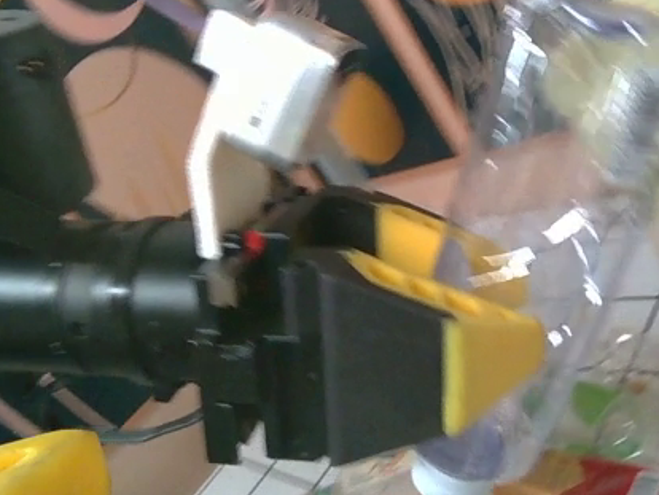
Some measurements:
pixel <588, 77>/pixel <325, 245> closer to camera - Pixel <588, 77>.
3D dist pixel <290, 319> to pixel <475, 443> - 3.1 inches.
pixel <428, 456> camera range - 8.6 inches.
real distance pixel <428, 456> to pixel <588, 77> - 5.4 inches.
